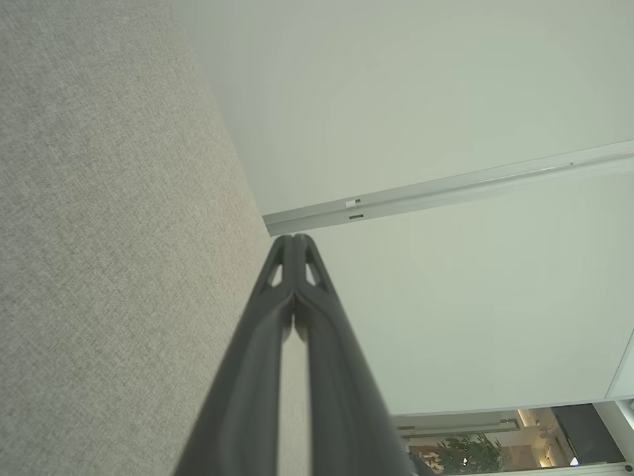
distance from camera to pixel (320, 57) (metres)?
0.600 metres
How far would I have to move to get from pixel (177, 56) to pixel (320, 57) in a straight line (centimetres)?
38.0 centimetres
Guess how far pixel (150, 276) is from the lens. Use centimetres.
20.6 centimetres
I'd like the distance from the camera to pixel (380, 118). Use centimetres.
66.2 centimetres
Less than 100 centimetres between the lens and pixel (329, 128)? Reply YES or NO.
YES
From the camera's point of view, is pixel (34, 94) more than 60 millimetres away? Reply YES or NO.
YES
